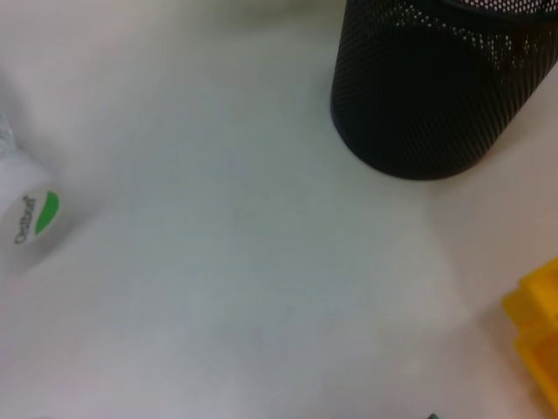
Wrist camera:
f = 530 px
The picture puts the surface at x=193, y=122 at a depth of 25 centimeters.
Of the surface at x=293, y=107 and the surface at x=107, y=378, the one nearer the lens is the surface at x=107, y=378.
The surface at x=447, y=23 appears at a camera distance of 15 centimeters.
